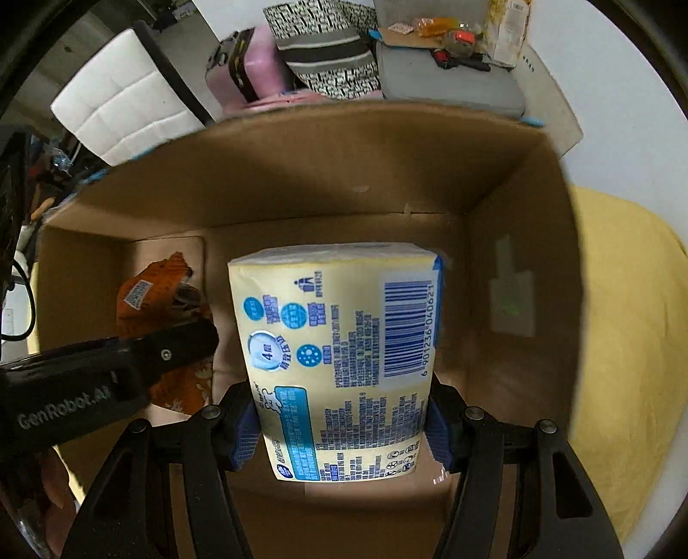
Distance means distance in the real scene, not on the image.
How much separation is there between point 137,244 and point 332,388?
8.77 inches

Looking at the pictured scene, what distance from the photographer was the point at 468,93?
0.448m

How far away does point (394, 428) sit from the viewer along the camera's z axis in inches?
3.16

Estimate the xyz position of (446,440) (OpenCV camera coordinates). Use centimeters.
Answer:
(3.0, 4.4, 6.4)

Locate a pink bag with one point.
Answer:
[254,64]

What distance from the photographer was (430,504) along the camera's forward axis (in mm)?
151

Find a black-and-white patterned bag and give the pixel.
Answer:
[326, 51]

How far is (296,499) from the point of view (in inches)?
6.40

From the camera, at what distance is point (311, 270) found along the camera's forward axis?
0.068m

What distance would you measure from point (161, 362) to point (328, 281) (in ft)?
0.257

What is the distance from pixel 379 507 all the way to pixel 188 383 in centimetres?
17.1

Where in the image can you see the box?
(344,171)

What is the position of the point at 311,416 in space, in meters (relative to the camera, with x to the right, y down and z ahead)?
(-0.010, 0.041, 0.078)

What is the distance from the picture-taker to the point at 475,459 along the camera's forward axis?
0.050 meters

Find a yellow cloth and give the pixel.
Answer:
(623, 323)

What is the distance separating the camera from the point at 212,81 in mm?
479

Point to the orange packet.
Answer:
(150, 296)

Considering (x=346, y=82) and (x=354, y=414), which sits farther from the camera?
(x=346, y=82)

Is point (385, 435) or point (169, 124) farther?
point (169, 124)

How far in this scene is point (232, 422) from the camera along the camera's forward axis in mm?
66

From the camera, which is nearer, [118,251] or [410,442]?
[410,442]

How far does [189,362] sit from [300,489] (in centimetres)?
14.4

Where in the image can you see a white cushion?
(125, 112)
